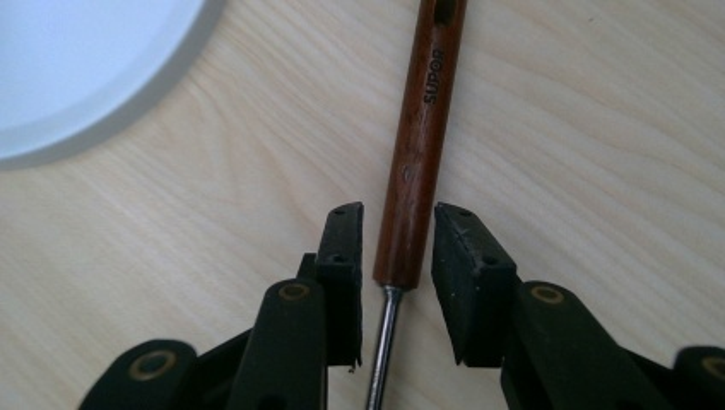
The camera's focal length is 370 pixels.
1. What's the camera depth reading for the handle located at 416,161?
13.5 cm.
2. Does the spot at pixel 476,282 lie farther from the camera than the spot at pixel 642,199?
No.
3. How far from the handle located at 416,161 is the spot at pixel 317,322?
8.6 cm.
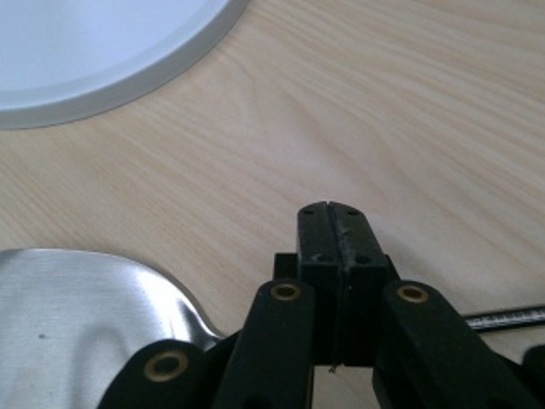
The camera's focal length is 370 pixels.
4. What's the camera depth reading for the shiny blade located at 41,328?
11.2 cm.
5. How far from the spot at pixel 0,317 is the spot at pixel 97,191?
5.4 cm.
